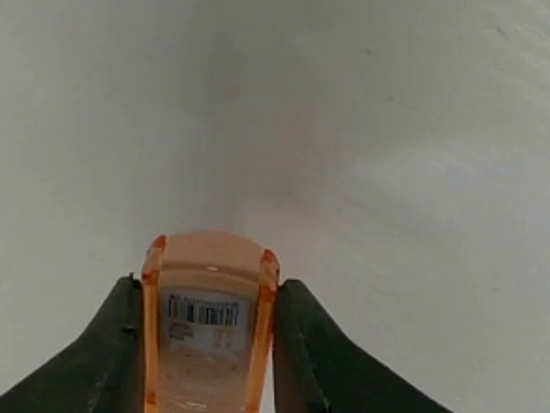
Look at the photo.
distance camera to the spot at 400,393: 9cm
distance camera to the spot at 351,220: 18cm
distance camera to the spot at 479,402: 20cm
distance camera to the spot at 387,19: 14cm
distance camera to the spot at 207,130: 17cm
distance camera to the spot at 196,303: 14cm
